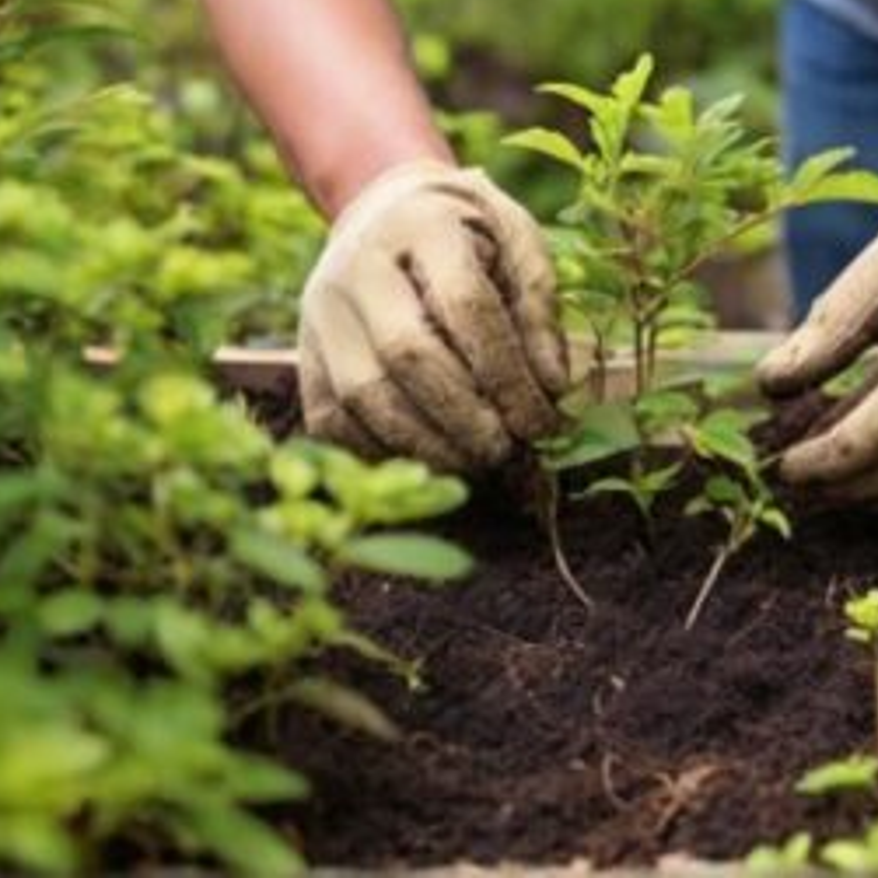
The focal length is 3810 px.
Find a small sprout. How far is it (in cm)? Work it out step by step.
Location: (655, 295)
Edge pixels: (648, 57), (690, 624)
Apparent size = √((690 − 648)² + (624 − 57)²) = 569 px
True size ≈ 23.6 cm
Depth = focal length × true size ÷ apparent size = 3810 × 23.6 ÷ 569 = 158.0 cm
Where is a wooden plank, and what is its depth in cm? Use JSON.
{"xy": [704, 365], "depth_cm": 181.2}
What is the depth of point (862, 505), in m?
1.633
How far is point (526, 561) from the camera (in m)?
1.601
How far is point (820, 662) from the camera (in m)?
1.509
